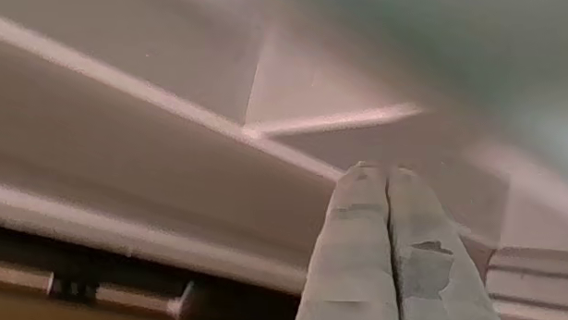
The spot at pixel (98, 25) is at a depth of 46.8 centimetres.
Behind the spot at pixel (156, 210), at a greater camera distance, sits the spot at pixel (279, 183), by 8.1 centimetres.
From the lens, the spot at pixel (524, 244) is about 77.0 centimetres away.
The 3D distance between the spot at pixel (124, 144) and the spot at pixel (78, 45) comes to 8.5 centimetres.
